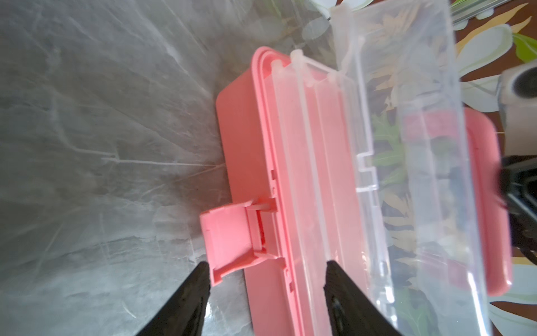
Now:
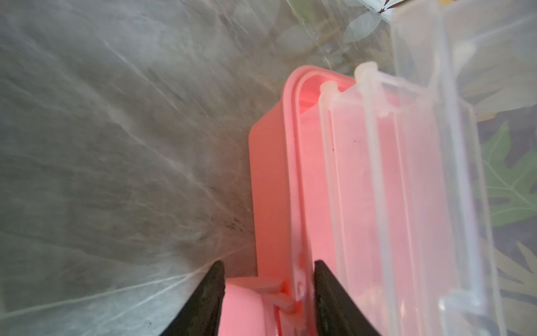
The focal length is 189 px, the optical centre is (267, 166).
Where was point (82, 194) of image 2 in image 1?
[155, 97]
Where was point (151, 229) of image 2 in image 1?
[194, 131]
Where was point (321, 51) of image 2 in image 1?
[291, 38]
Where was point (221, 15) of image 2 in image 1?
out of view
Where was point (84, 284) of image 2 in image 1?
[160, 154]
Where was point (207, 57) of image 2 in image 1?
[222, 24]
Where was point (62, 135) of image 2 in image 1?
[141, 55]
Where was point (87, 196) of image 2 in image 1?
[158, 99]
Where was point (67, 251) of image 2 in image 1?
[149, 131]
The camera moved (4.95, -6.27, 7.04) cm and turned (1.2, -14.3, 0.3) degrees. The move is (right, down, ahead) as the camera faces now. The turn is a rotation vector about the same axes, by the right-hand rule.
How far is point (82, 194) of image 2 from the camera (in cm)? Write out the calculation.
Same point in image 1: (155, 97)
Lens distortion: small
Corrected for the turn = (155, 97) rotated by (-1.2, 14.3, -0.3) degrees = (212, 109)
Parallax in x = 212 − 82 = 130 px
Pixels from centre = 212 − 267 = -55 px
Depth = (focal length × move right − pixels from centre × move ahead) ÷ parallax = (189 × 4.95 − (-55) × 7.04) ÷ 130 = (935.55 − (-387.2)) ÷ 130 = 1322.75 ÷ 130 = 10.2 cm
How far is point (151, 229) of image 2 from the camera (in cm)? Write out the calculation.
Same point in image 1: (194, 131)
Lens distortion: small
Corrected for the turn = (194, 131) rotated by (-1.2, 14.3, -0.3) degrees = (244, 137)
Parallax in x = 244 − 151 = 93 px
Pixels from centre = 244 − 267 = -23 px
Depth = (focal length × move right − pixels from centre × move ahead) ÷ parallax = (189 × 4.95 − (-23) × 7.04) ÷ 93 = (935.55 − (-161.92)) ÷ 93 = 1097.47 ÷ 93 = 11.8 cm
